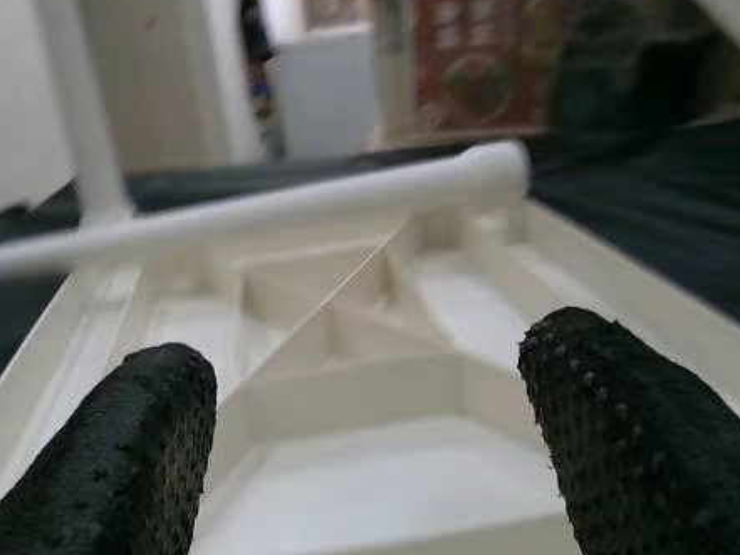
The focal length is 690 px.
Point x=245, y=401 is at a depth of 284 mm.
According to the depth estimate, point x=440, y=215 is 496 mm from the camera.
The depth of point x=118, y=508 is 62 mm.
